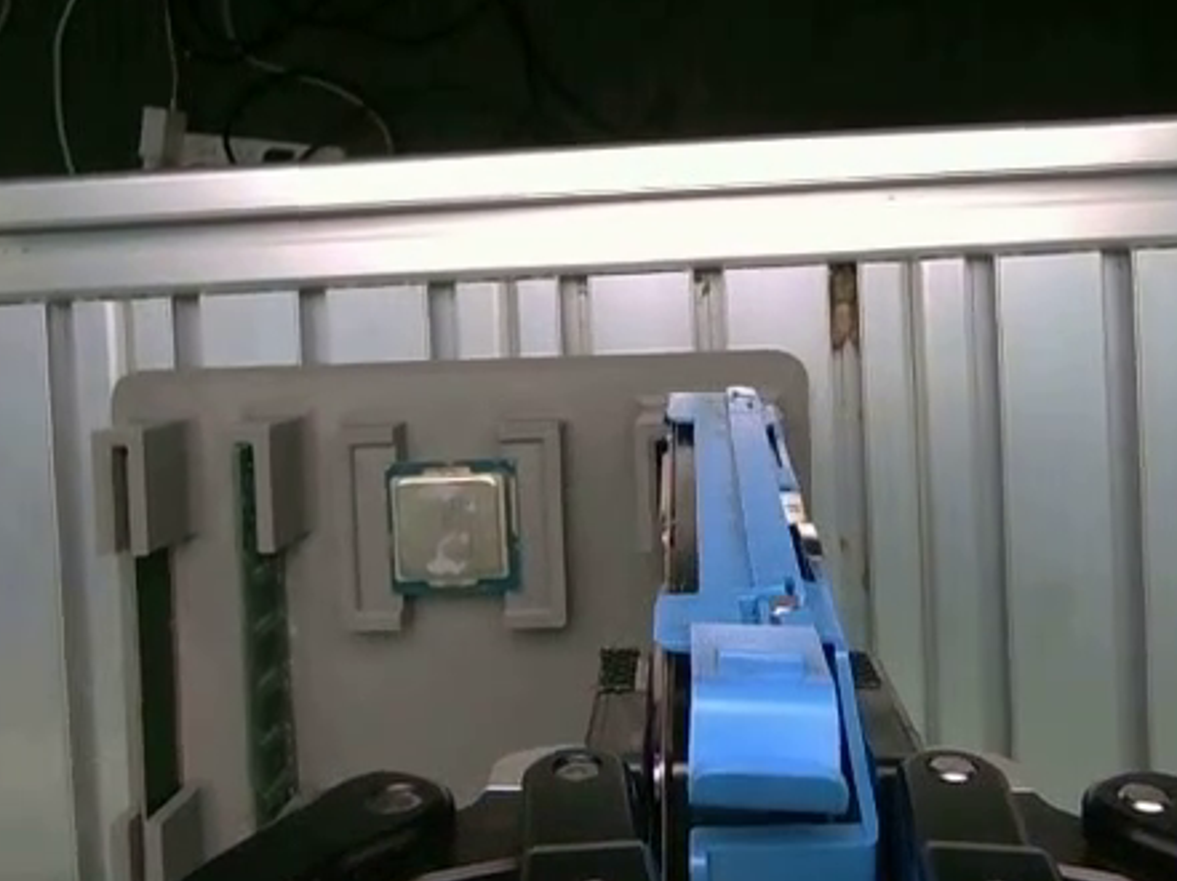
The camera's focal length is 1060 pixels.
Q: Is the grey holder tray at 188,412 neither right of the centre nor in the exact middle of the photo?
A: yes
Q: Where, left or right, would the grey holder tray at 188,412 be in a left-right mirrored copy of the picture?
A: right
